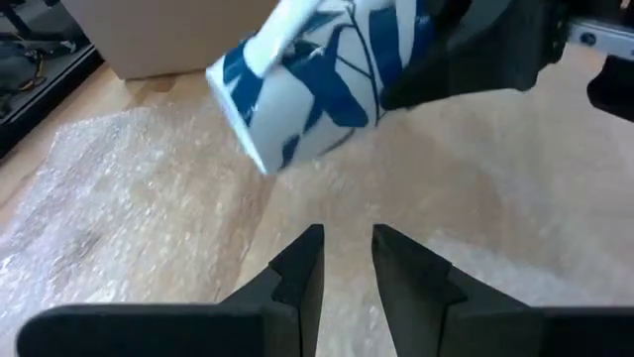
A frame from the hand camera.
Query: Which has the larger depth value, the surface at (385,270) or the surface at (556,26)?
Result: The surface at (556,26)
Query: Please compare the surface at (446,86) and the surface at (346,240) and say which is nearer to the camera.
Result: The surface at (446,86)
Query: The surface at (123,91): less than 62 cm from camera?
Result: Yes
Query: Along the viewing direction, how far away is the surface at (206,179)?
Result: 30.9 cm
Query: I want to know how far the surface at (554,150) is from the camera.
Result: 27.4 cm
